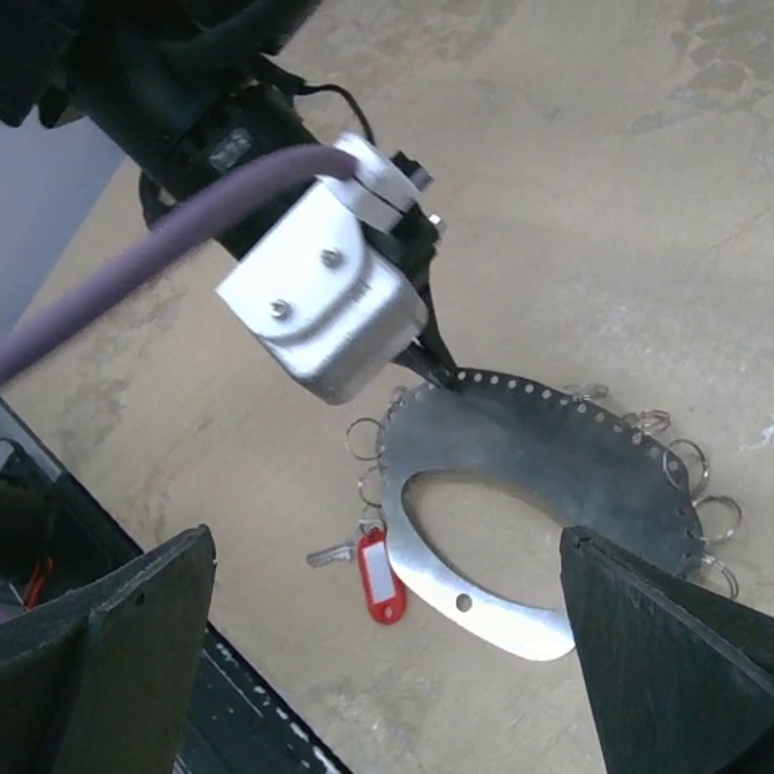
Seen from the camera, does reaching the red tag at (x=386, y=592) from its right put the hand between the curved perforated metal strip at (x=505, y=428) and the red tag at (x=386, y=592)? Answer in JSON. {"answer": "yes"}
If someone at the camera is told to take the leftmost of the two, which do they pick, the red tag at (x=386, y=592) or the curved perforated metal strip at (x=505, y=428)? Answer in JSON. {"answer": "the red tag"}
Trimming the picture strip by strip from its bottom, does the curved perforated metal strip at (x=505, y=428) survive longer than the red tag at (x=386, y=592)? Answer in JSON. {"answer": "yes"}
